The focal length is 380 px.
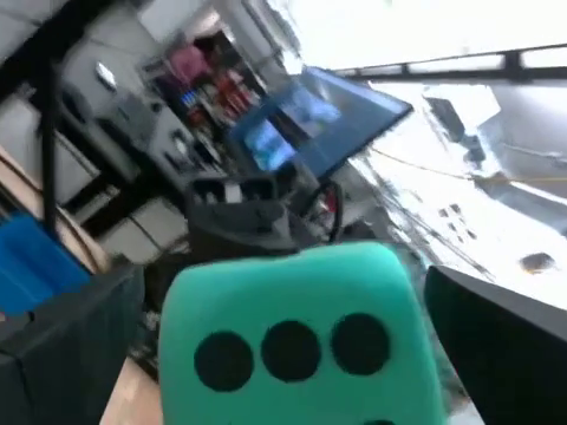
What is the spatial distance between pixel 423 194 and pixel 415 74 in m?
1.832

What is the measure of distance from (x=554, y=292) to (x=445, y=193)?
1.329m

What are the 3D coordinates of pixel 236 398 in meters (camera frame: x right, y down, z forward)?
(-0.011, 0.045, 0.093)

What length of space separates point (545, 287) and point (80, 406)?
4.527 meters

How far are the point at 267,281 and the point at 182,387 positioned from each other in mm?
34

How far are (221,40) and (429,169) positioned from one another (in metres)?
2.588

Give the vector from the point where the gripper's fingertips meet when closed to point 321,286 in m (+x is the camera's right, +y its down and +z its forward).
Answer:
(0.008, -0.001, -0.014)

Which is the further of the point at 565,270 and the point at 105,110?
the point at 565,270

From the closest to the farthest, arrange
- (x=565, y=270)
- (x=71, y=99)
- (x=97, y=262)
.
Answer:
(x=97, y=262) → (x=71, y=99) → (x=565, y=270)

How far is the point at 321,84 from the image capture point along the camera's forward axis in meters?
1.163

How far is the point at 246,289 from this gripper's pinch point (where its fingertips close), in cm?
1.8

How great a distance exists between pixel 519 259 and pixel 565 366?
14.843ft

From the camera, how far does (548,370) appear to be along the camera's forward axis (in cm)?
7.3

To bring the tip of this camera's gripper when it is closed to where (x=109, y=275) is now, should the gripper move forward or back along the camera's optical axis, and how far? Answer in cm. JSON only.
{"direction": "back", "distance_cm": 1.7}

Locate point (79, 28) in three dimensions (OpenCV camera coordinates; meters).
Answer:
(-0.252, -0.228, 0.454)

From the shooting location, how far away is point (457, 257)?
427.4 centimetres

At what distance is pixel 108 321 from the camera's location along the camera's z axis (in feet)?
0.272

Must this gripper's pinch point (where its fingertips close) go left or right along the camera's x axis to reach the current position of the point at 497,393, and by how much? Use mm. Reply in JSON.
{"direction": "right", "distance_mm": 44}

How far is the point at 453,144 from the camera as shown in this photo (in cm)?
409.2

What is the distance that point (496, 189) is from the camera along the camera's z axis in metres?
4.117

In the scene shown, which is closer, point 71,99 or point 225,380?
point 225,380

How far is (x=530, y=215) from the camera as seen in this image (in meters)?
3.914

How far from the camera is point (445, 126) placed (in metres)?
4.067

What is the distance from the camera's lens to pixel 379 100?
90.8cm

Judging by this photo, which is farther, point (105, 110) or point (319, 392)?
point (105, 110)

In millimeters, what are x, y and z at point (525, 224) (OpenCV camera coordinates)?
(2345, 121, 3943)

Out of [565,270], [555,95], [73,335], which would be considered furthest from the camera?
[565,270]
